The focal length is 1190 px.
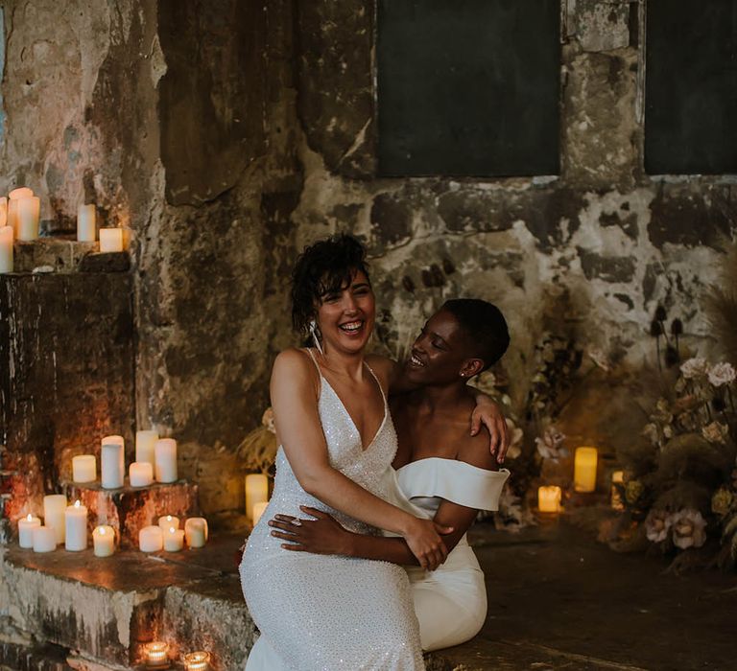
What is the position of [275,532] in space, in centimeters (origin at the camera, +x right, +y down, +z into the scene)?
(-21, 45, 269)

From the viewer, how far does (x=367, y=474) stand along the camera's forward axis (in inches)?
110

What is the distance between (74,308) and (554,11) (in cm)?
198

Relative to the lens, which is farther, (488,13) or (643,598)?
(488,13)

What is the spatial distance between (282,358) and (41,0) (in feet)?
7.04

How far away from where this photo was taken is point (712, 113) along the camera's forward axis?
159 inches

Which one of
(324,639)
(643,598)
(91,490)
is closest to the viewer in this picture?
(324,639)

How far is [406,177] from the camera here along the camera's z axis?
452 cm

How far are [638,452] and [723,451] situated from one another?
307 mm

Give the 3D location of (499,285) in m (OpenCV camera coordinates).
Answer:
(0.49, -0.19, 4.41)

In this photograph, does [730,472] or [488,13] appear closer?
[730,472]

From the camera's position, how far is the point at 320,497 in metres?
2.69

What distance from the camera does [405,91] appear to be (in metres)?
4.48

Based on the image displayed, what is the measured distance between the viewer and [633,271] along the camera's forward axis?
13.8 feet

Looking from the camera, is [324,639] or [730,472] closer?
[324,639]

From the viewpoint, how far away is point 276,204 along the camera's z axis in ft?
14.7

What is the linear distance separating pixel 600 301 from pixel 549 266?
23 centimetres

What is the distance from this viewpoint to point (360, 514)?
8.78ft

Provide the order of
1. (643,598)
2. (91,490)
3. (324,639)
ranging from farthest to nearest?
(91,490)
(643,598)
(324,639)

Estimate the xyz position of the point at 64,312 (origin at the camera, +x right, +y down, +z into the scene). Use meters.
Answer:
(-1.01, -0.08, 3.95)

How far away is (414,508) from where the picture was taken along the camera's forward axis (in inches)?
113

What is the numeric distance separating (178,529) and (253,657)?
1.26m

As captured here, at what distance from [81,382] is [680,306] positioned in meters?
2.08
